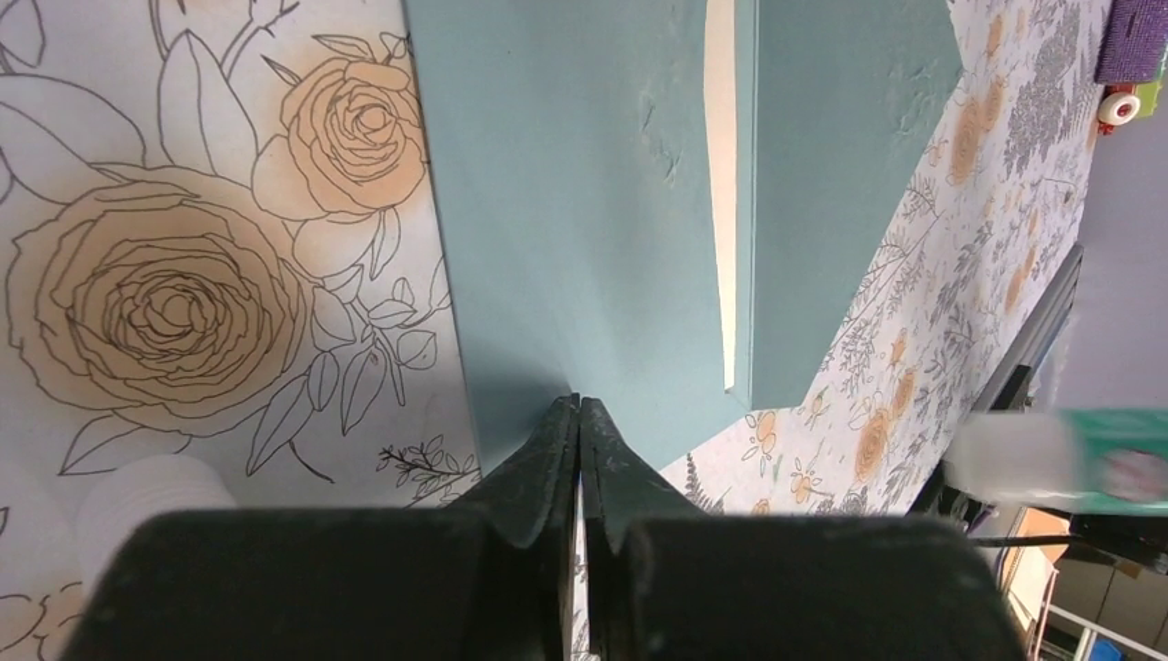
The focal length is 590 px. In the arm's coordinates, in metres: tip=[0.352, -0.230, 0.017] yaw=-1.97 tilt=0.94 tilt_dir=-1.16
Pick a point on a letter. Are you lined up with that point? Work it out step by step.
Letter: at (721, 193)
Where the gripper would land if lowered vertically: (563, 405)
Offset right in the image ≈ 0.060 m
Offset up in the image ≈ 0.053 m
Image right, in the arm's axes = (cos(yaw), sin(yaw)) = (cos(-1.97), sin(-1.97)) = (-0.389, -0.921)
Image up, in the arm's axes = (-sin(yaw), cos(yaw)) = (0.921, -0.389)
Move = offset right × image right + offset up × image up = 0.060 × (-0.389, -0.921) + 0.053 × (0.921, -0.389) = (0.025, -0.076) m
Goal = tip + move = (0.352, -0.230) + (0.025, -0.076) = (0.377, -0.306) m
Length of the move = √(0.025² + (-0.076)²) = 0.080 m
Lined up (within 0.02 m)? 0.080 ≥ 0.02, so no
